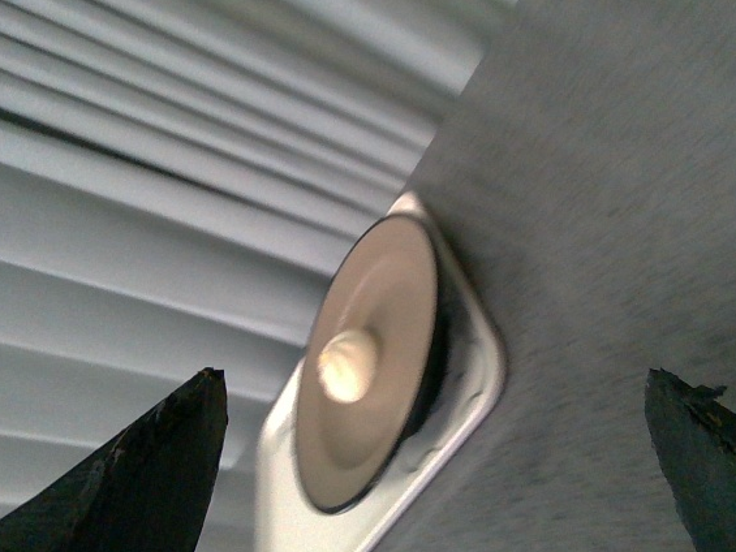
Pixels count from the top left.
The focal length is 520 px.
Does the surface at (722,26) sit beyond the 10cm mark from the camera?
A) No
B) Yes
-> B
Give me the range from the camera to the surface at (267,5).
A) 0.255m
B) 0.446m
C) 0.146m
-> B
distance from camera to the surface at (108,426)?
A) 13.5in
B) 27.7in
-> B
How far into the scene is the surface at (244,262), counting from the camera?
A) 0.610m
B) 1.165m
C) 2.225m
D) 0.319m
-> A
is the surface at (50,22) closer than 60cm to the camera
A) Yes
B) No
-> A
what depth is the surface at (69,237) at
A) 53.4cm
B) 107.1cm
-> A
